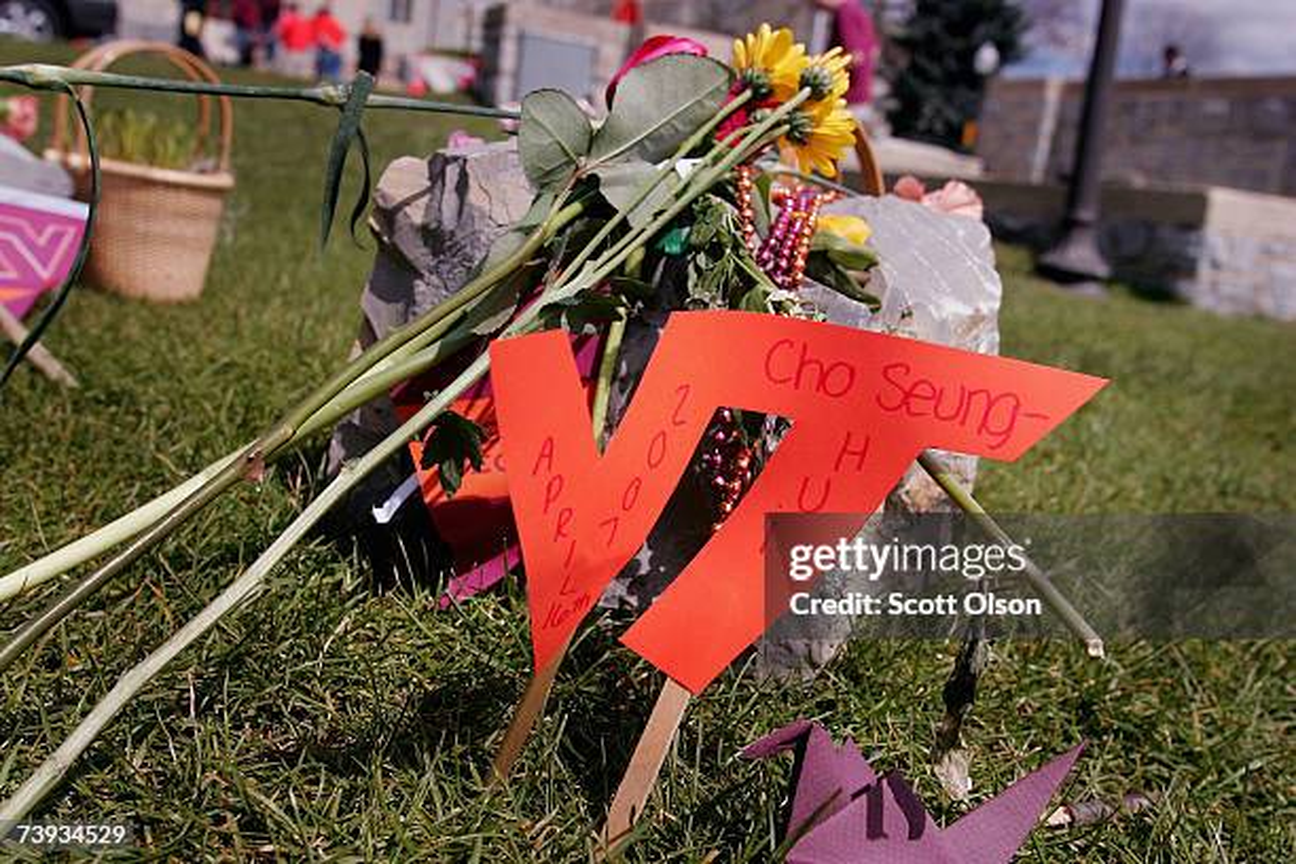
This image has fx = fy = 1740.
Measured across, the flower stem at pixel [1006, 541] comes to 0.8cm.
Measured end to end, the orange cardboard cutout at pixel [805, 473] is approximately 26.0cm.
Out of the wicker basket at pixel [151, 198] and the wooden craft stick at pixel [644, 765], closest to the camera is the wooden craft stick.
